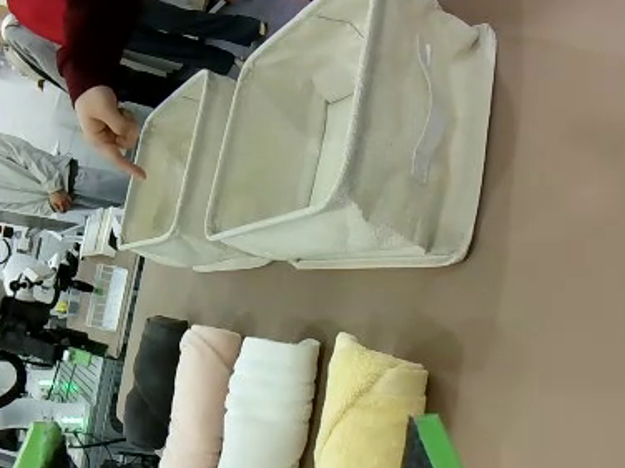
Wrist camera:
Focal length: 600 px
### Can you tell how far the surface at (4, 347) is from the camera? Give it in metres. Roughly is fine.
0.84 metres

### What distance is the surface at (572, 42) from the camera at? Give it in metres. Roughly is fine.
0.43 metres

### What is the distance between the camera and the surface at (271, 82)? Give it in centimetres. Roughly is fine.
69 centimetres

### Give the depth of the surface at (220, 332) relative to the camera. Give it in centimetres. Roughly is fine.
74 centimetres

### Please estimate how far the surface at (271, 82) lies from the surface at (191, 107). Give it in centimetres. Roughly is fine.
15 centimetres

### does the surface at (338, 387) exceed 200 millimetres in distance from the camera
Yep

